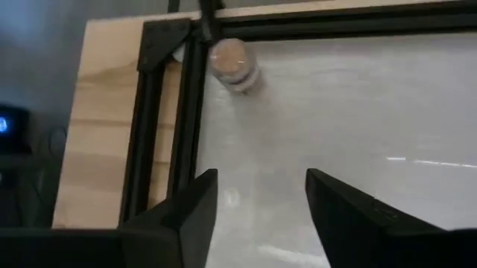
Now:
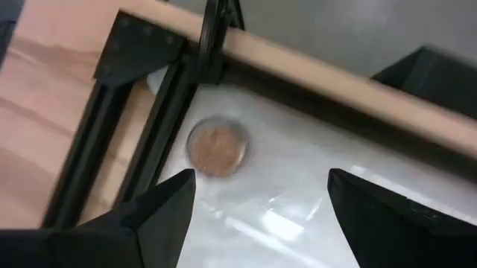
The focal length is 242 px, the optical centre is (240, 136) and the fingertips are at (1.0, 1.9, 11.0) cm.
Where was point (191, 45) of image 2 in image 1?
[195, 23]
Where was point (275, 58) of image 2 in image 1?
[251, 11]
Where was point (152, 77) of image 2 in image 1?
[176, 54]
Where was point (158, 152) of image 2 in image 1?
[193, 104]
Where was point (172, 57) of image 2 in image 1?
[185, 35]
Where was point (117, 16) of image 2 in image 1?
[143, 26]
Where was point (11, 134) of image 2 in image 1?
[90, 141]
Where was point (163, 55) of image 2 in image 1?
[179, 35]
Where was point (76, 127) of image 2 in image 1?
[132, 116]
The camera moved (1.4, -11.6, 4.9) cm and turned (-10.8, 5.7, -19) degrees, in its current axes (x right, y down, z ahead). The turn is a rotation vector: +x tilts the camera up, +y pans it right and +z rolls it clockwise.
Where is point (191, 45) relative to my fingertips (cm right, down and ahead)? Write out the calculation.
Match in image 1: (195, 23)
Lens distortion: small
Without the rotation = (195, 23) rotated by (10.8, -5.7, 19) degrees = (216, -55)
Shift in y = -55 − 45 = -100 px
Pixels from centre = -55 − 136 = -191 px
Depth = (focal length × move down − pixels from centre × move ahead) ÷ shift = (242 × (-11.6) − (-191) × 4.9) ÷ (-100) = (-2807.2 − (-935.9)) ÷ (-100) = -1871.3 ÷ (-100) = 18.7 cm
Right of the camera = (x − centre x) × depth ÷ focal length = (191 − 240) × 18.7 ÷ 242 = -3.8 cm
Down from the camera = (y − centre y) × depth ÷ focal length = (45 − 136) × 18.7 ÷ 242 = -7.0 cm
From the fingertips = (right, down, depth) − fingertips = (-3.8, -7.0, 18.7) − (1.0, 1.9, 11.0) = (-4.8, -8.9, 7.7) cm
Would closing now pinch that exact spot? no
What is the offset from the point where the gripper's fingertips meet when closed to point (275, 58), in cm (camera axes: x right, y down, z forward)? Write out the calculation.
Match in image 1: (251, 11)
Lens distortion: small
Without the rotation = (251, 11) rotated by (10.8, -5.7, 19) degrees = (280, -43)
Shift in y = -43 − 58 = -101 px
Pixels from centre = -43 − 136 = -179 px
Depth = (focal length × move down − pixels from centre × move ahead) ÷ shift = (242 × (-11.6) − (-179) × 4.9) ÷ (-101) = (-2807.2 − (-877.1)) ÷ (-101) = -1930.1 ÷ (-101) = 19.1 cm
Right of the camera = (x − centre x) × depth ÷ focal length = (275 − 240) × 19.1 ÷ 242 = 2.8 cm
Down from the camera = (y − centre y) × depth ÷ focal length = (58 − 136) × 19.1 ÷ 242 = -6.2 cm
From the fingertips = (right, down, depth) − fingertips = (2.8, -6.2, 19.1) − (1.0, 1.9, 11.0) = (1.8, -8.1, 8.1) cm
Would closing now pinch that exact spot? no
